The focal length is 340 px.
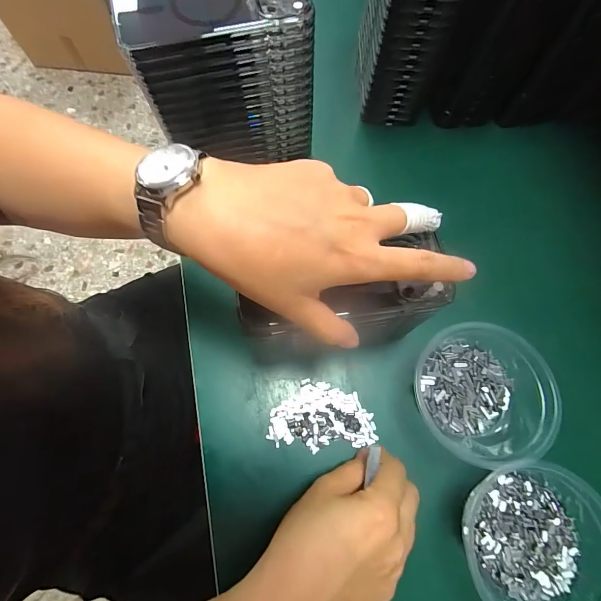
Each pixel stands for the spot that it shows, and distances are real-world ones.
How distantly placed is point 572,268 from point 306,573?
534mm

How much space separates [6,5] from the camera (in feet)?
3.910

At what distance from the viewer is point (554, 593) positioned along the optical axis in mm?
253

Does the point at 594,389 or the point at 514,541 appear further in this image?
the point at 594,389

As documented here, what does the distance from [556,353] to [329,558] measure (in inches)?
19.08

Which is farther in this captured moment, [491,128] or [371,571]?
[491,128]

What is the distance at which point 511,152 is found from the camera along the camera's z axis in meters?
0.442

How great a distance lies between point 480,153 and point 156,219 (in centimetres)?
44.1

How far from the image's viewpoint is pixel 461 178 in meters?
0.473

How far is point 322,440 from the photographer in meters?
0.299

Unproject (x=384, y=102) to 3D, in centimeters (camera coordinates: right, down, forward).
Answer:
(9.7, -23.1, 39.9)

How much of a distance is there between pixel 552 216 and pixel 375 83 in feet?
1.050

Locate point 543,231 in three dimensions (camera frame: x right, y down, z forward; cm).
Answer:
(35.2, -10.0, 49.8)

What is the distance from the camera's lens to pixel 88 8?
3.808ft

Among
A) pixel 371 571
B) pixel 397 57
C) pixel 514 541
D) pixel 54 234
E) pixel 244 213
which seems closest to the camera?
pixel 244 213

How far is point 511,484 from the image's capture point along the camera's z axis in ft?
0.896

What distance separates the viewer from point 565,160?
17.48 inches

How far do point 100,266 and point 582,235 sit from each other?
1.283 metres

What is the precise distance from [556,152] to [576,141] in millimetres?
21

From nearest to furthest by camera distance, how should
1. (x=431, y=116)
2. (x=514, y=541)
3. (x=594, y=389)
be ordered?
(x=514, y=541)
(x=431, y=116)
(x=594, y=389)

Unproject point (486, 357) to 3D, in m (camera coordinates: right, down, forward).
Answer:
(0.167, 0.052, 0.309)

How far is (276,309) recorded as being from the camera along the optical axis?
7.72 inches

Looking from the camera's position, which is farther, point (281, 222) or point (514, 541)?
point (514, 541)
